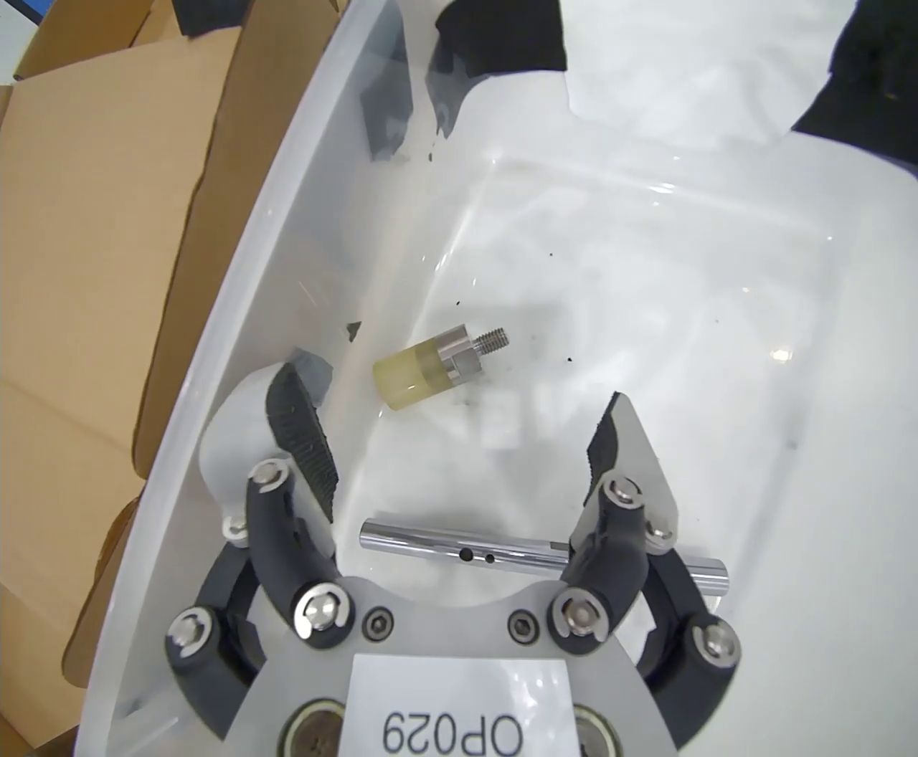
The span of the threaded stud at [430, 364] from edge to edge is 2.5 centimeters.
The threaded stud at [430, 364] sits 15.4 centimeters from the camera.
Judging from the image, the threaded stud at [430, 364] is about 6.4 centimeters long.
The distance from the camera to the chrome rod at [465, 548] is 15.3 centimeters.
